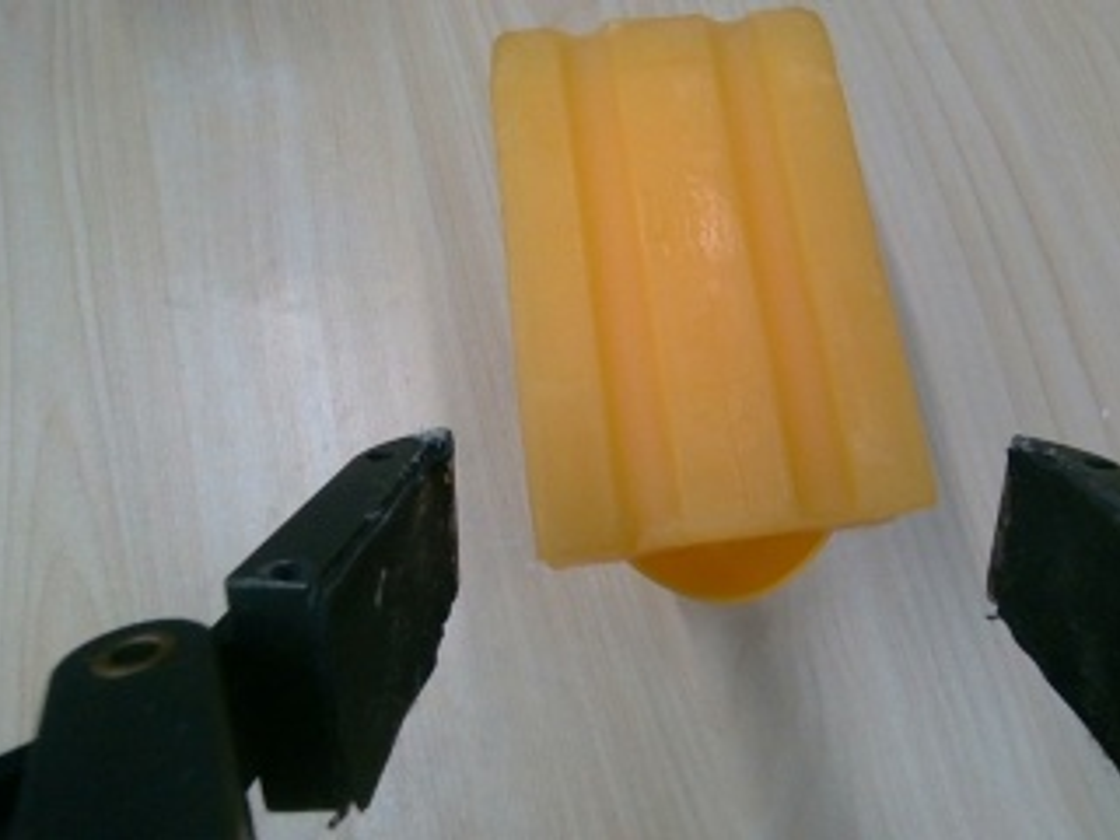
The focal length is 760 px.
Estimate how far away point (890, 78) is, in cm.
25.7
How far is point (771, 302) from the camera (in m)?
0.141
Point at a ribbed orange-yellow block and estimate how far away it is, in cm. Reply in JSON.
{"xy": [726, 428], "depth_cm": 13.3}
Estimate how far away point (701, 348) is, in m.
0.137
